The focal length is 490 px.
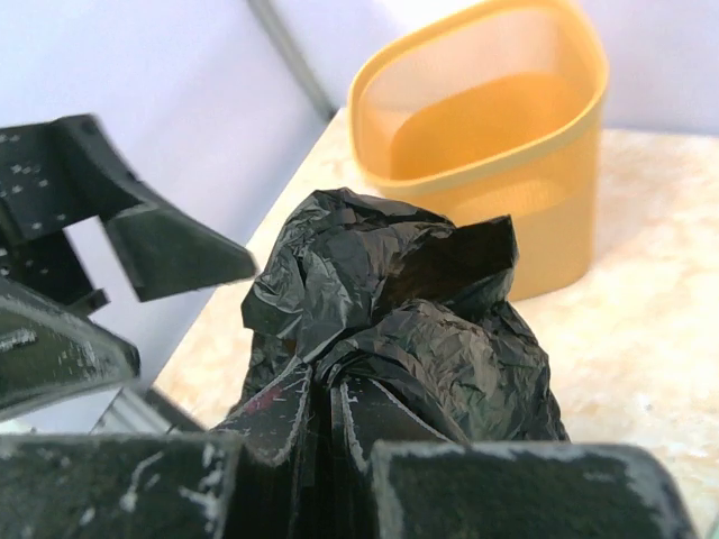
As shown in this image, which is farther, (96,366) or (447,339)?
(96,366)

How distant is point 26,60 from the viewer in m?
0.655

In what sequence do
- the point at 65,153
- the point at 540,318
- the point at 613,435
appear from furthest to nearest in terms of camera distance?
1. the point at 540,318
2. the point at 613,435
3. the point at 65,153

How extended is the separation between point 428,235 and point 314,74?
99.2cm

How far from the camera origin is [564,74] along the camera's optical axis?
544 mm

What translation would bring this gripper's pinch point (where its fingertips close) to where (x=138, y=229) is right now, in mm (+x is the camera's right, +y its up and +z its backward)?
(-99, 41, -87)

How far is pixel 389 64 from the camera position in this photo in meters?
0.595

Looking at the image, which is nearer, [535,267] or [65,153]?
[65,153]

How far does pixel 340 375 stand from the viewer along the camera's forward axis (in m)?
0.105

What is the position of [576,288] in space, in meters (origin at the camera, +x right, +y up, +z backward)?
(0.288, -0.025, -0.655)

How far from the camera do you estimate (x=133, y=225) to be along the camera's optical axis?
23.6 centimetres

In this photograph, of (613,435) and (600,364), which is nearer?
(613,435)

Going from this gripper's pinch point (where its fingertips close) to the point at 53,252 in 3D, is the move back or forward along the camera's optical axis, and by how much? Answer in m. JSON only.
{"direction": "forward", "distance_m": 0.080}

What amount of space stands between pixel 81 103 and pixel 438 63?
0.536 meters

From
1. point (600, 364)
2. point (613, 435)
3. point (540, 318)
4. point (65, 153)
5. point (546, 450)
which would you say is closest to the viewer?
point (546, 450)

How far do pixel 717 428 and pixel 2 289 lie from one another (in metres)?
0.630

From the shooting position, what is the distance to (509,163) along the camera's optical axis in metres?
0.437

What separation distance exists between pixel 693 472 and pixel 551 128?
0.425 metres

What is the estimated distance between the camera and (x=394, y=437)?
0.242ft

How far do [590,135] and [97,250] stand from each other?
0.750 metres

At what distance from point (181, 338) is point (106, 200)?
73.3cm

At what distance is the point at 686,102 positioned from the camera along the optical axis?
67.2 centimetres

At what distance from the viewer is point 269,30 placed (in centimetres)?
94.4

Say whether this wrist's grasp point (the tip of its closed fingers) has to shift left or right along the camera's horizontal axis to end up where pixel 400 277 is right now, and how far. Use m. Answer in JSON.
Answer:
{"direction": "right", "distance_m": 0.020}

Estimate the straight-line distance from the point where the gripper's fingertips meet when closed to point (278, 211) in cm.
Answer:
86.7

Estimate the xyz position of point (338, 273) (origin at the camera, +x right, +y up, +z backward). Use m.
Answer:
(-0.005, -0.001, -0.119)

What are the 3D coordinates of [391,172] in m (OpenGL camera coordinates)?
(0.040, 0.122, -0.616)
